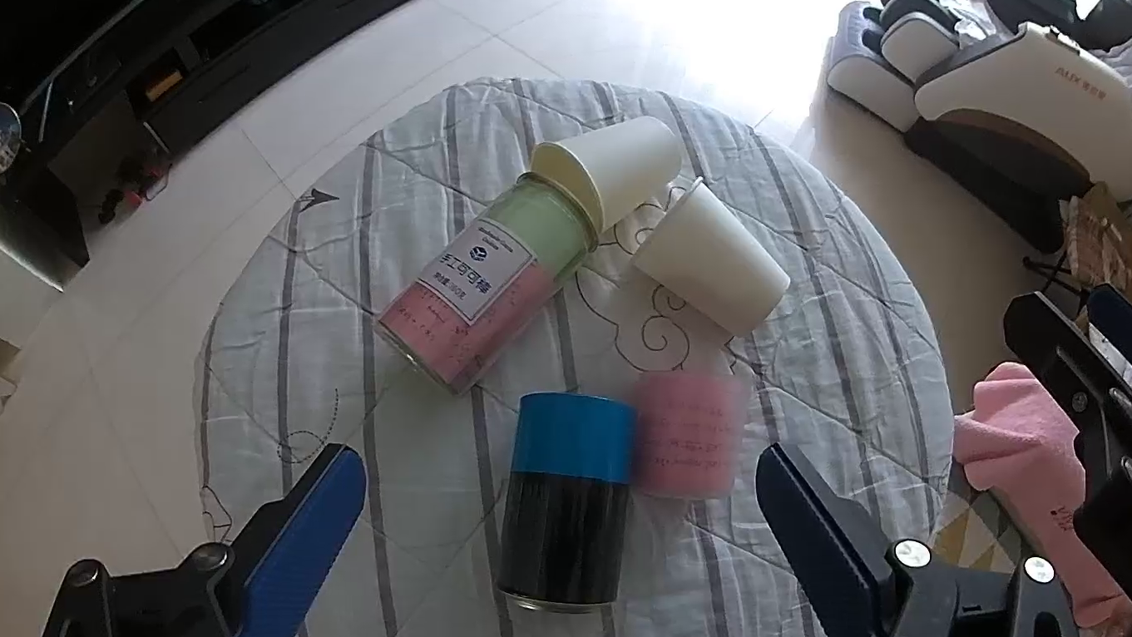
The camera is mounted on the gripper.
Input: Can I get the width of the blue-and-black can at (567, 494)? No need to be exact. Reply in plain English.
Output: Somewhere near 6 centimeters.
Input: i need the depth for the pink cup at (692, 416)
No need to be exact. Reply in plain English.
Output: Maybe 27 centimeters.
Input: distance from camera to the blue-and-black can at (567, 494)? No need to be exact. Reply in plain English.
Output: Around 24 centimeters.
